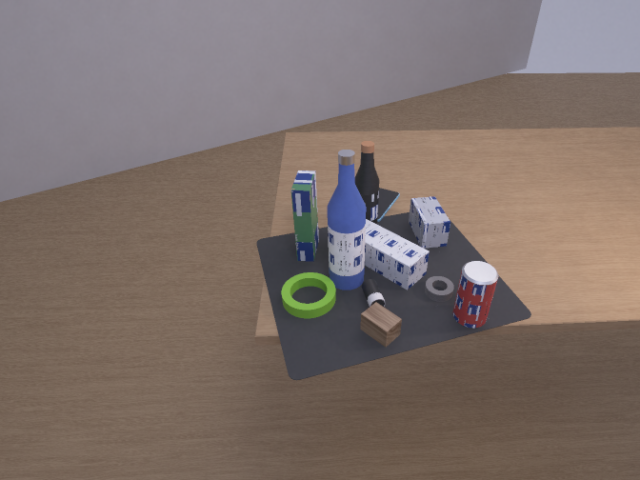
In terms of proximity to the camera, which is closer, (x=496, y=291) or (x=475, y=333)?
(x=475, y=333)

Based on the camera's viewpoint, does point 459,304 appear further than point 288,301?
No

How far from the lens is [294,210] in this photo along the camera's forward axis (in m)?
0.931

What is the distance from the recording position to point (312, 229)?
3.173ft

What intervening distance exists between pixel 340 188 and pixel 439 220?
0.310 metres

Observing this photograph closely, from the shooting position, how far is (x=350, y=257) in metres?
0.876

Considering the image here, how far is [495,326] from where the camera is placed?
830mm

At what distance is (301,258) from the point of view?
3.310 ft

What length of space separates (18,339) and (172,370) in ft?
2.478

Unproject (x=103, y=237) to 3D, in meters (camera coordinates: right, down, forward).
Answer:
(-1.258, -0.014, 2.661)

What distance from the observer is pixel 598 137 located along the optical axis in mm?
1504

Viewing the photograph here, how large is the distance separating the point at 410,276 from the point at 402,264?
0.117ft

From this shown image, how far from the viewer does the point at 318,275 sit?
935mm

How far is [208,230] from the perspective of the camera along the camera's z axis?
8.806 ft

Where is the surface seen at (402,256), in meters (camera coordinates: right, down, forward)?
(0.174, 0.035, 0.908)

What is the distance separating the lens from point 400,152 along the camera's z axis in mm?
1447

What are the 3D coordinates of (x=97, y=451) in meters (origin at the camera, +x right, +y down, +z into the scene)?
(-0.785, 0.752, 1.620)

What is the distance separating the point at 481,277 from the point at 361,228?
24.2 cm

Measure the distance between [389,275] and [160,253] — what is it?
1.883m

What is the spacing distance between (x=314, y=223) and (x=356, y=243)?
0.162 meters
